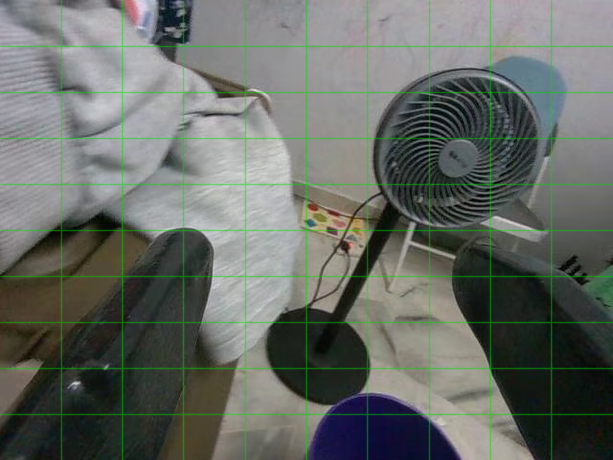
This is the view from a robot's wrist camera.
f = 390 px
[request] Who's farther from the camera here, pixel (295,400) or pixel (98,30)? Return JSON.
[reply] {"result": "pixel (295,400)"}
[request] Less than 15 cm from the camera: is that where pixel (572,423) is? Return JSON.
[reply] {"result": true}
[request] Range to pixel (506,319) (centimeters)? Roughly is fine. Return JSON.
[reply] {"result_cm": 8}
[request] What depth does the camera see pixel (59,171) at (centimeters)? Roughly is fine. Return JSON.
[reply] {"result_cm": 14}
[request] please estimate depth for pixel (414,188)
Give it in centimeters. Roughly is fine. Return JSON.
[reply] {"result_cm": 64}
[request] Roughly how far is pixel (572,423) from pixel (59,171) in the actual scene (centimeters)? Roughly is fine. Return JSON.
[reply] {"result_cm": 17}
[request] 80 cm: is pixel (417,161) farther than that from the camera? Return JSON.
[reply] {"result": false}
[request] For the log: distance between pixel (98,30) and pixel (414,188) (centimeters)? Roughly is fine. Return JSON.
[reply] {"result_cm": 55}
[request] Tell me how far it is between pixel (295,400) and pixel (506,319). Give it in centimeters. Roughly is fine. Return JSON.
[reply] {"result_cm": 94}
